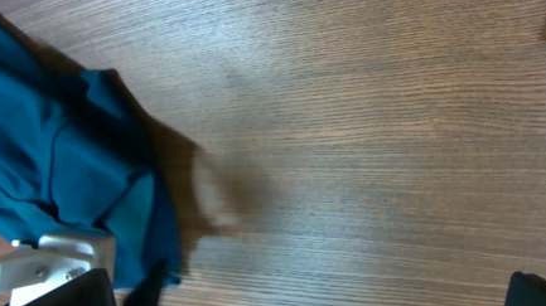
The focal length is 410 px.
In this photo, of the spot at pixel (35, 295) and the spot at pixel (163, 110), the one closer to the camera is the spot at pixel (35, 295).
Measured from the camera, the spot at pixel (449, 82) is 24.9 cm away.
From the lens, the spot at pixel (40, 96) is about 37.4 cm away.
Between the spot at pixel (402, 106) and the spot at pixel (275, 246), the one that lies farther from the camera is the spot at pixel (275, 246).
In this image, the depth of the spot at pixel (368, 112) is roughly 28.1 cm.
